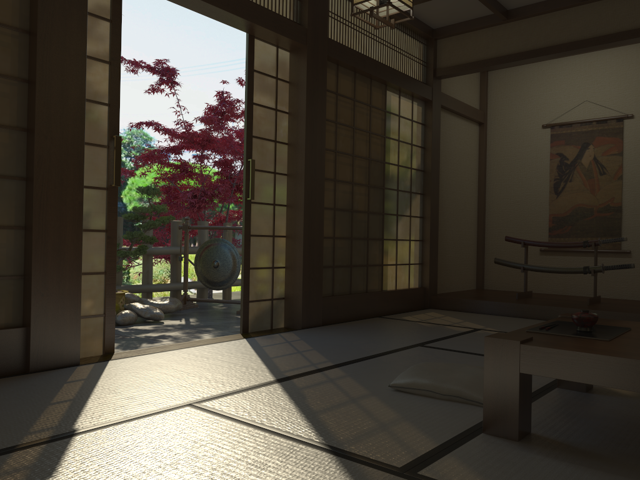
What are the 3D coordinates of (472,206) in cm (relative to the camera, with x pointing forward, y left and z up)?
(689, -189, 42)

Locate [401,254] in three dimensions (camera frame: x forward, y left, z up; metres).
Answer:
(5.66, -0.83, -0.14)

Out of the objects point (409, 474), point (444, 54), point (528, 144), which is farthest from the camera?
point (528, 144)

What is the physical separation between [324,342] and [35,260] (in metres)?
1.85

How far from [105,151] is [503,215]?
16.6 feet

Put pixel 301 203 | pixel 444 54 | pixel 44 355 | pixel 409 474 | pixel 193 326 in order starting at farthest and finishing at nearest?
1. pixel 444 54
2. pixel 193 326
3. pixel 301 203
4. pixel 44 355
5. pixel 409 474

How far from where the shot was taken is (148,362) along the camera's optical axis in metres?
3.05

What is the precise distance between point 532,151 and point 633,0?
6.99ft

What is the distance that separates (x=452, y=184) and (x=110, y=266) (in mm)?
4296

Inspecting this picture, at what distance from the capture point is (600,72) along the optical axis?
6.20 m

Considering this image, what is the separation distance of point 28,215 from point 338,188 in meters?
2.63

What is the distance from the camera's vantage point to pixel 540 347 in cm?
188

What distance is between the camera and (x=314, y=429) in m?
2.01

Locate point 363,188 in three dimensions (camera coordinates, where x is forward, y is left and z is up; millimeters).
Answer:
(5126, -402, 477)

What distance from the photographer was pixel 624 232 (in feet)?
19.8

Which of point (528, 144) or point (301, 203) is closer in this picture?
point (301, 203)

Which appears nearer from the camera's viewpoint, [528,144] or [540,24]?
[540,24]

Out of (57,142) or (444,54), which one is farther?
(444,54)

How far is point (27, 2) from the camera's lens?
283 centimetres

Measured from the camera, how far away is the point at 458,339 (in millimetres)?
4010

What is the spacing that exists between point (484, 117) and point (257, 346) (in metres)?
4.77

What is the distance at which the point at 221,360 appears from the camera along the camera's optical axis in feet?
10.3

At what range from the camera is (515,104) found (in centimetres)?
680
